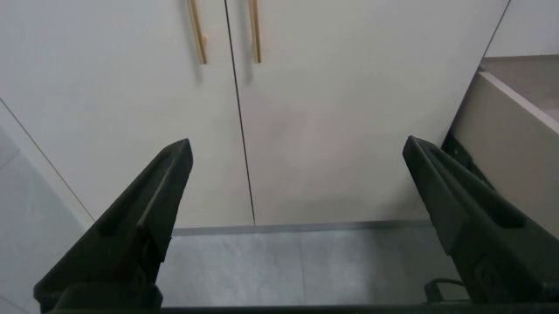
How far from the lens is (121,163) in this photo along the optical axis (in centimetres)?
54.2

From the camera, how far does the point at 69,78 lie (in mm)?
427

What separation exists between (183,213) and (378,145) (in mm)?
448

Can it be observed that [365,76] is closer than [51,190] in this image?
Yes

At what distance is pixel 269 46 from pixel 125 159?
1.133 ft

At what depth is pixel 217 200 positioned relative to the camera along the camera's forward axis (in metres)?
0.622

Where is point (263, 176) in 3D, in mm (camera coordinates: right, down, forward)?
(-28, 34, 580)

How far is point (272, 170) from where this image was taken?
570 millimetres

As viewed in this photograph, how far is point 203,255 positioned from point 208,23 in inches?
22.74

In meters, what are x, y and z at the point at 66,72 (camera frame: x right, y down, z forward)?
(-0.314, -0.130, 0.421)

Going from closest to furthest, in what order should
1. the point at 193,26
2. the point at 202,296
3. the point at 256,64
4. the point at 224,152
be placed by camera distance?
the point at 193,26 < the point at 256,64 < the point at 224,152 < the point at 202,296

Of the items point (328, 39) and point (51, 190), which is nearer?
point (328, 39)

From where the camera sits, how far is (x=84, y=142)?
50.8 centimetres

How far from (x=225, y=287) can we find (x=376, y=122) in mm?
518

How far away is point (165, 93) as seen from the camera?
449mm

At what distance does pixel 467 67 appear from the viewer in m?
0.437

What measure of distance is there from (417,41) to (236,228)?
59.6cm

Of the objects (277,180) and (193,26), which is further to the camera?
(277,180)

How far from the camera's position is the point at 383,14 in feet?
1.248

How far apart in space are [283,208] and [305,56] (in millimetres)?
356

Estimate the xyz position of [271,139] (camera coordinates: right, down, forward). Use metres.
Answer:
(-0.010, -0.036, 0.519)

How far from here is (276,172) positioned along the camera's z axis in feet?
1.884

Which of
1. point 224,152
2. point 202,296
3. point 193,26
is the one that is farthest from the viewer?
point 202,296
